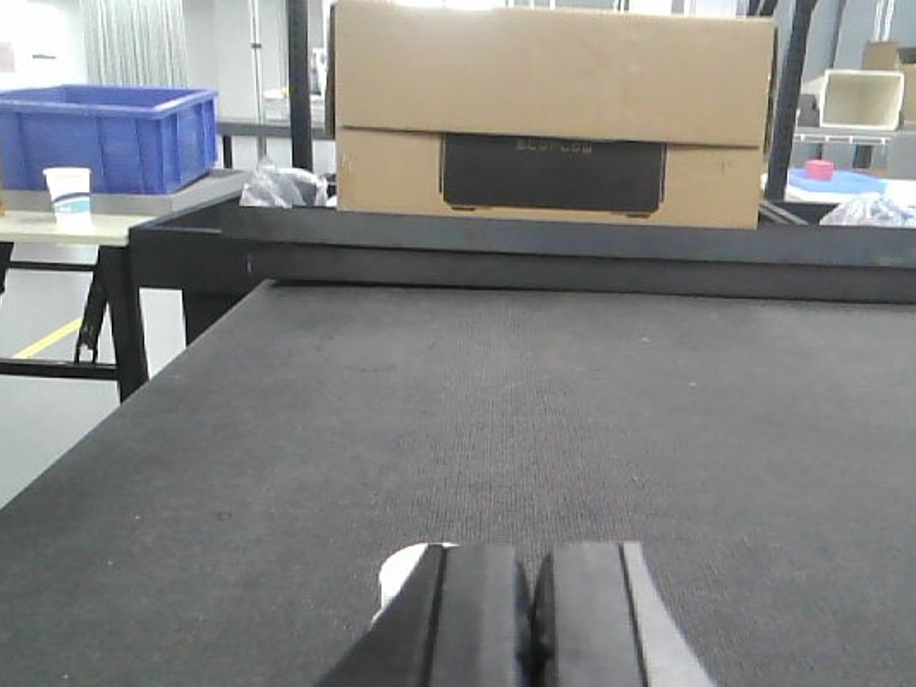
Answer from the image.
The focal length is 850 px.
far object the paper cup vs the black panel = paper cup
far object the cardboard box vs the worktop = worktop
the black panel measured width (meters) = 0.08
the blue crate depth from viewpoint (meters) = 1.47
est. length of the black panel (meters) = 0.26
